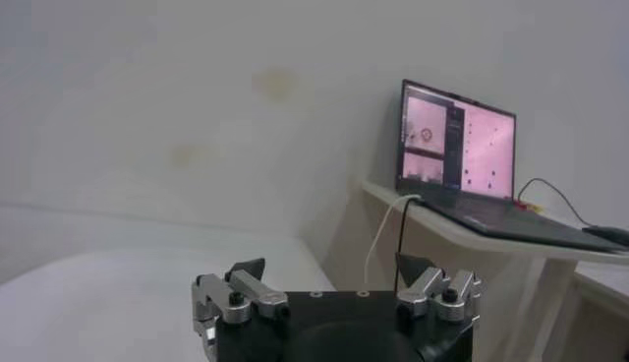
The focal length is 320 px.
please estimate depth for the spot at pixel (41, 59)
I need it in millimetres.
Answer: 556 mm
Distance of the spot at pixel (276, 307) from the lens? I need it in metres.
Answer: 0.145 m
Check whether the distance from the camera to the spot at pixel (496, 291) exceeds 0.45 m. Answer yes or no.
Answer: Yes
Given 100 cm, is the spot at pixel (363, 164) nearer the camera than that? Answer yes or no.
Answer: Yes
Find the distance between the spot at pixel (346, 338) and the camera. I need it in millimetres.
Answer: 129 mm
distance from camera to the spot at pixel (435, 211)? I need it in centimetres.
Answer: 57.0 cm
